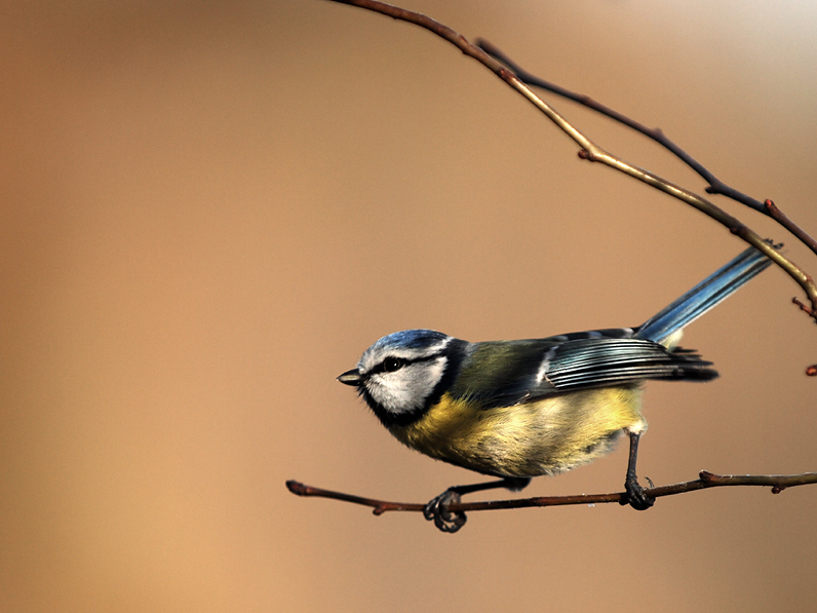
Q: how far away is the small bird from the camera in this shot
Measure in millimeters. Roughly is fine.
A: 268mm.
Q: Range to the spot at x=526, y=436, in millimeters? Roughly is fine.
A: 260mm.
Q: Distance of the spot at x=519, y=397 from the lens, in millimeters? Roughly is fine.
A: 266mm.
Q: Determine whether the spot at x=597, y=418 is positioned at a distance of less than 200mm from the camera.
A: No.
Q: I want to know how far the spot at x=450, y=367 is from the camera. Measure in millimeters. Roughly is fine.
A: 278mm.
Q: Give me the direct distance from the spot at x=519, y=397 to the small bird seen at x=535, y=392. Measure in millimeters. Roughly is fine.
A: 4mm.
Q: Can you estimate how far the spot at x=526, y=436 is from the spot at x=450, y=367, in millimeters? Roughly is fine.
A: 31mm.
